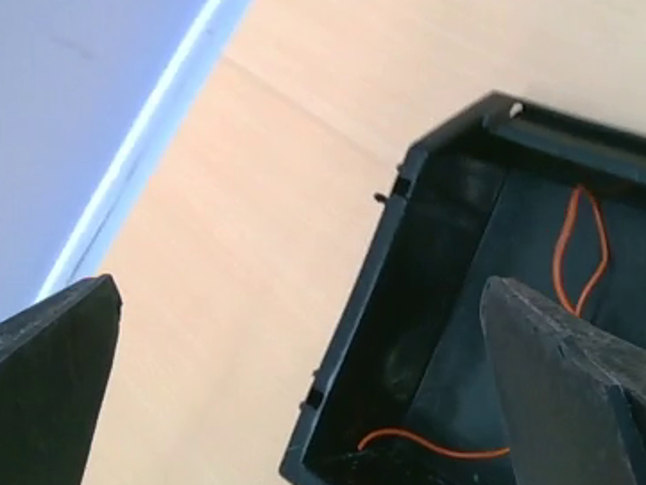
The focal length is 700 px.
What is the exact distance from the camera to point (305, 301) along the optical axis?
1.239 ft

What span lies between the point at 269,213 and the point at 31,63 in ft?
0.53

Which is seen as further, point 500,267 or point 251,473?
point 251,473

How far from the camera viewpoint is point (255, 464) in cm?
37.9

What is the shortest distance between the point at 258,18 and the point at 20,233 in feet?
0.69

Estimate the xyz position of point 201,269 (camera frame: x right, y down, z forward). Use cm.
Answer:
(-7.3, 1.6, 42.1)

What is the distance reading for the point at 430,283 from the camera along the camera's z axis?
1.007 feet

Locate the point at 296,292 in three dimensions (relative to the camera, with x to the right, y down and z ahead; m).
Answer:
(-0.014, 0.027, 0.381)

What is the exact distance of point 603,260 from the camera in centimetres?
29.4

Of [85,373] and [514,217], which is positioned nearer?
[85,373]

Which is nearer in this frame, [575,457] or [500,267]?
[575,457]

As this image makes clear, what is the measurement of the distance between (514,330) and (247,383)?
27.8 centimetres

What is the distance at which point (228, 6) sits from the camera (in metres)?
0.45

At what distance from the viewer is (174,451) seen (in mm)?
411

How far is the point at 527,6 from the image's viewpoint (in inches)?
13.13

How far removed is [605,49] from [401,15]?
11.0cm

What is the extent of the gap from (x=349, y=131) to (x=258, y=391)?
5.89 inches

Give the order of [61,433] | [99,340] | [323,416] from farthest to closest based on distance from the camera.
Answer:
[323,416] → [99,340] → [61,433]

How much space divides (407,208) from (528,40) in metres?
0.12

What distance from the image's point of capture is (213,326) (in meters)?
0.41

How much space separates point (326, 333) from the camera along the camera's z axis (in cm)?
36.8

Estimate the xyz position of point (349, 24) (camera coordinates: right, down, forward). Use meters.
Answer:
(0.015, -0.123, 0.389)

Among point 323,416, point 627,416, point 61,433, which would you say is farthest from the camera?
point 323,416
